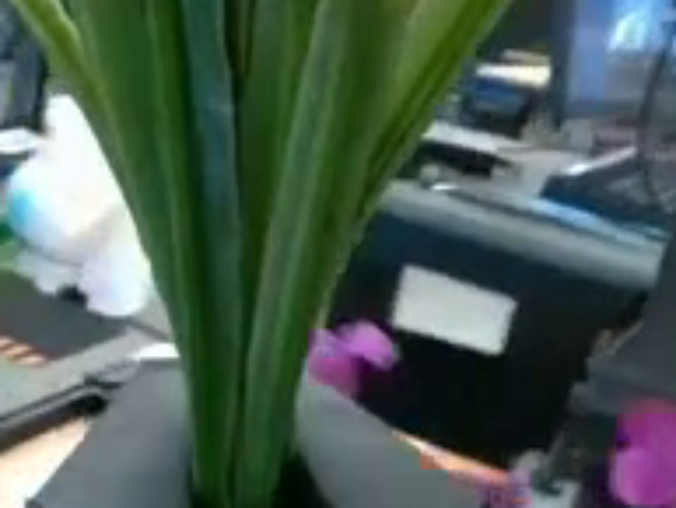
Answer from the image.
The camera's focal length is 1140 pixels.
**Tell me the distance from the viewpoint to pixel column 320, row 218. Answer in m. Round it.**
0.08 m

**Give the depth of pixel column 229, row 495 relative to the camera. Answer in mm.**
88 mm

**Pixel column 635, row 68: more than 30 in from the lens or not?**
yep

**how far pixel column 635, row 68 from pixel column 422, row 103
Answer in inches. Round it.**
41 in

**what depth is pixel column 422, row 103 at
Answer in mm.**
89 mm

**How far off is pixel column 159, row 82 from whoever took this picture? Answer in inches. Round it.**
3 in

